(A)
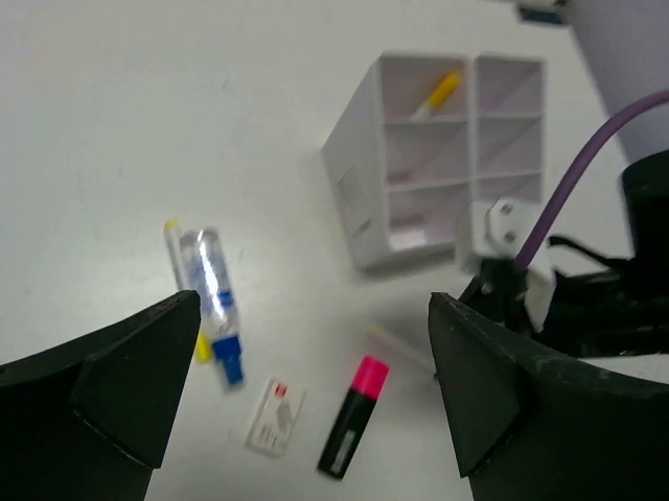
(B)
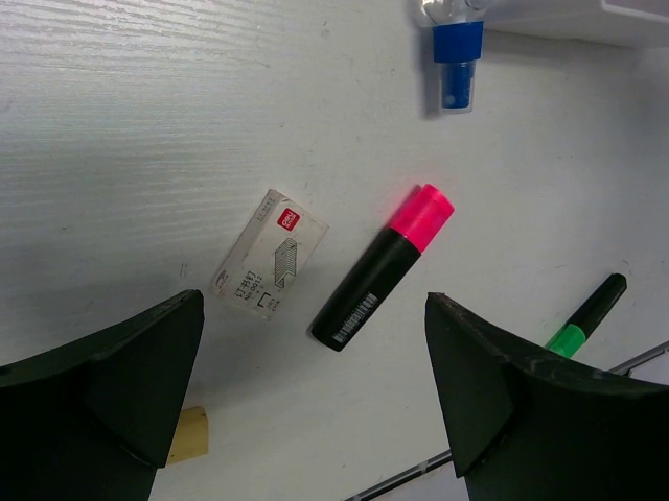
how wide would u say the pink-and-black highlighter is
1.0 inches
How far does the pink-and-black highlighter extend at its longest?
4.1 inches
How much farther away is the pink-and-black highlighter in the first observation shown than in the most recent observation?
5.1 inches
